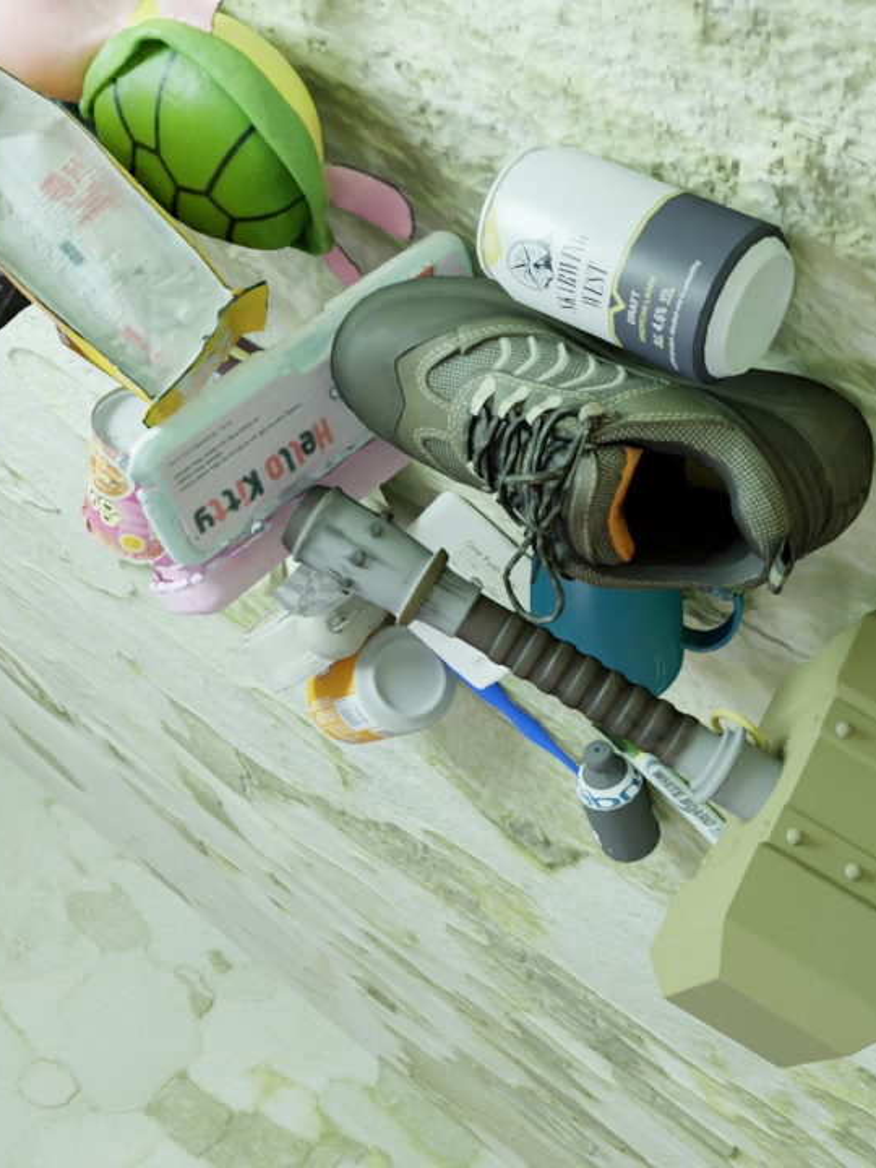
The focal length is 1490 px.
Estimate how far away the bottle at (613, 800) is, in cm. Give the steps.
Edges: (593, 741), (641, 859)
Real size ≈ 8.7 cm
Size in the image = √((641 − 593)² + (859 − 741)²) = 127 px
Distance = focal length × real size ÷ size in the image = 1490 × 8.7 ÷ 127 = 102.1 cm
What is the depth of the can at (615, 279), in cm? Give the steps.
Edges: (484, 201), (784, 317)
Real size ≈ 12.7 cm
Size in the image = √((784 − 484)² + (317 − 201)²) = 322 px
Distance = focal length × real size ÷ size in the image = 1490 × 12.7 ÷ 322 = 58.8 cm
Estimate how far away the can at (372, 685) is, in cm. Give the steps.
Edges: (327, 736), (438, 655)
Real size ≈ 10.4 cm
Size in the image = √((438 − 327)² + (736 − 655)²) = 137 px
Distance = focal length × real size ÷ size in the image = 1490 × 10.4 ÷ 137 = 113.1 cm
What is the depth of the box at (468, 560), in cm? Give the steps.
Edges: (467, 501), (468, 683)
Real size ≈ 11.4 cm
Size in the image = √((468 − 467)² + (683 − 501)²) = 182 px
Distance = focal length × real size ÷ size in the image = 1490 × 11.4 ÷ 182 = 93.3 cm
